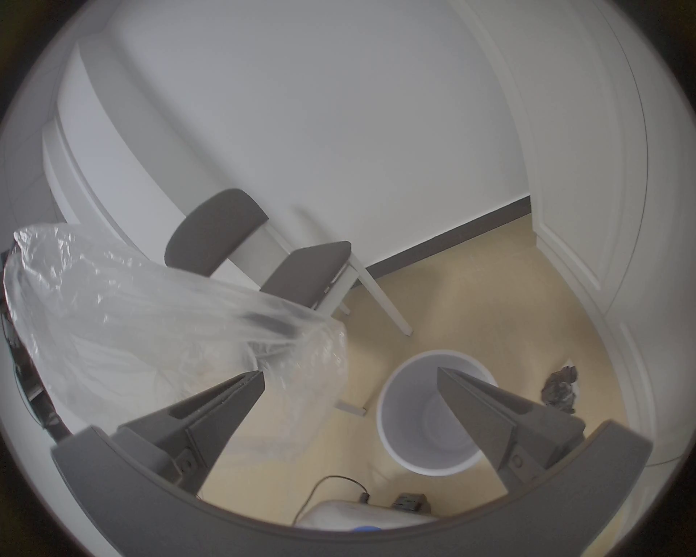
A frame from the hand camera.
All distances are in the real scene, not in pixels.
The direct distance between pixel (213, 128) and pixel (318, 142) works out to 489 mm.
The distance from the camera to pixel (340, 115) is 529 mm.
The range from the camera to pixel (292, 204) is 785 mm.
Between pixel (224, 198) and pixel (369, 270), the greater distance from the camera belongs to pixel (369, 270).
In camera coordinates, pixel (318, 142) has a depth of 603 mm.
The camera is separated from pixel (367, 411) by 554 mm.
